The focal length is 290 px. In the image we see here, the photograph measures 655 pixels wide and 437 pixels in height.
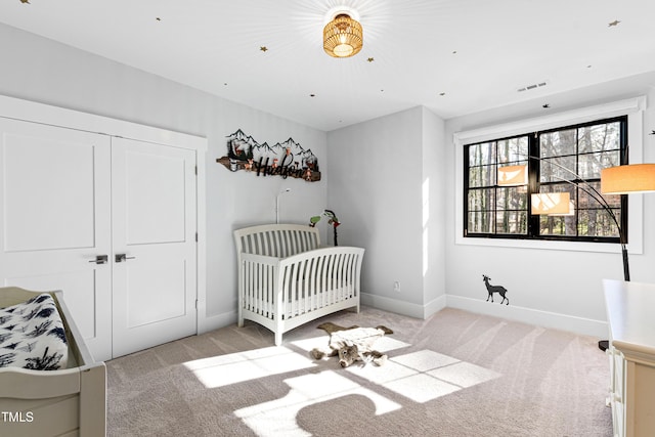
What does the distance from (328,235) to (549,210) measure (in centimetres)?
259

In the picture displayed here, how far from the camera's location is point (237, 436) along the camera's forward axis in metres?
1.55

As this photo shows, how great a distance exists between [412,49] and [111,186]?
2.57m

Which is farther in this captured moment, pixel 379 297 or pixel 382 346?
pixel 379 297

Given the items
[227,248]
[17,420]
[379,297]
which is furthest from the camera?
[379,297]

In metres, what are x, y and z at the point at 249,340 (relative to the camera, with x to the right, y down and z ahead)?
(-0.73, 1.14, 2.75)

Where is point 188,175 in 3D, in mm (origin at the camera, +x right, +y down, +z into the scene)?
(-1325, -411, 2816)

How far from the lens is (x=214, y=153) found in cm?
302

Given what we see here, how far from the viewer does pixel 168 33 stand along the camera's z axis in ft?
6.63

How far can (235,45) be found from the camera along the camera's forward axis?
217cm

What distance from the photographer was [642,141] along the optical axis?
2576 mm

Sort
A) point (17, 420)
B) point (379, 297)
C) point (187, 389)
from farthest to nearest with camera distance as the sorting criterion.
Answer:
point (379, 297)
point (187, 389)
point (17, 420)

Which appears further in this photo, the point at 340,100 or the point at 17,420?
the point at 340,100

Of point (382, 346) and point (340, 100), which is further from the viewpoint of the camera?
point (340, 100)

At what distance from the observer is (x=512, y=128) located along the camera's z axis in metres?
3.21

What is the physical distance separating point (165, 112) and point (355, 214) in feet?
7.94

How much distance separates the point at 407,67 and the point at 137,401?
10.2ft

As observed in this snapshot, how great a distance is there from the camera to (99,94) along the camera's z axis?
230 centimetres

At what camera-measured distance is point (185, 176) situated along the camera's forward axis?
110 inches

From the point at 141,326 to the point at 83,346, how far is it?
1731 millimetres

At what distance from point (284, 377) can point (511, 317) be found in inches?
103

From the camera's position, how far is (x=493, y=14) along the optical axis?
1833 millimetres

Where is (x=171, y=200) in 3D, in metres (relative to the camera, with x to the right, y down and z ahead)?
(-1.43, -0.17, 2.70)
